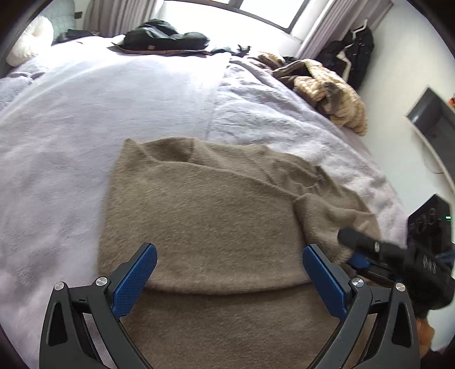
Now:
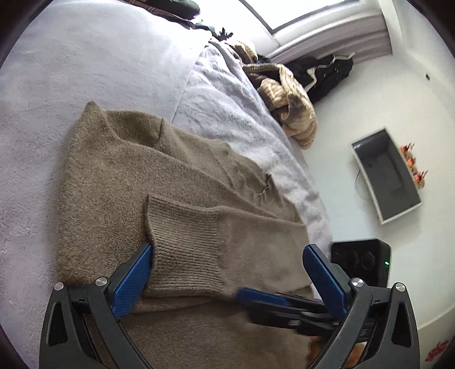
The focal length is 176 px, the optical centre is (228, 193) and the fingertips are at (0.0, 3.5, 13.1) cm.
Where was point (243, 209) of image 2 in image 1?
[289, 202]
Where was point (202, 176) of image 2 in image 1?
[234, 176]
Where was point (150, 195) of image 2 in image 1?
[182, 197]
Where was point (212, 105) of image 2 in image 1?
[244, 115]
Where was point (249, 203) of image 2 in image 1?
[295, 195]
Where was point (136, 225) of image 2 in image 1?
[169, 219]
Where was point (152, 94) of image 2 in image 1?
[181, 121]
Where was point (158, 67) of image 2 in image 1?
[183, 99]
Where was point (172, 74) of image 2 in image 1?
[198, 100]
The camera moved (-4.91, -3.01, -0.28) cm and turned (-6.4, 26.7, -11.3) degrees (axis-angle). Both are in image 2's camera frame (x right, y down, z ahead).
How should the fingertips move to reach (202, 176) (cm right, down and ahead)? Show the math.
Match in image 1: (234, 176)
Lens distortion: small
Corrected for the turn = (234, 176) rotated by (6.4, -26.7, 11.3) degrees = (153, 146)
Parallax in x = 153 - 202 = -49 px
Pixels from centre = 153 - 228 = -75 px
Depth = (focal length * move right - pixels from centre * move ahead) / parallax = (176 * (-4.91) - (-75) * (-0.28)) / (-49) = (-864.16 - 21) / (-49) = -885.16 / (-49) = 18.1 cm
Right of the camera = (x - centre x) * depth / focal length = (202 - 228) * 18.1 / 176 = -2.7 cm
Down from the camera = (y - centre y) * depth / focal length = (176 - 193) * 18.1 / 176 = -1.7 cm
From the fingertips = (right, down, depth) - fingertips = (-2.7, -1.7, 18.1) - (0.0, 3.5, 13.1) = (-2.7, -5.2, 5.0) cm
Would the fingertips close on that exact spot? no
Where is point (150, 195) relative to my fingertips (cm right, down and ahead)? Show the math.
Match in image 1: (182, 197)
Lens distortion: small
Corrected for the turn = (182, 197) rotated by (6.4, -26.7, 11.3) degrees = (75, 154)
Parallax in x = 75 - 150 = -75 px
Pixels from centre = 75 - 228 = -153 px
Depth = (focal length * move right - pixels from centre * move ahead) / parallax = (176 * (-4.91) - (-153) * (-0.28)) / (-75) = (-864.16 - 42.84) / (-75) = -907 / (-75) = 12.1 cm
Right of the camera ≈ -5.8 cm
Down from the camera ≈ 0.1 cm
From the fingertips = (right, down, depth) - fingertips = (-5.8, 0.1, 12.1) - (0.0, 3.5, 13.1) = (-5.8, -3.4, -1.0) cm
Would the fingertips close on that exact spot? no
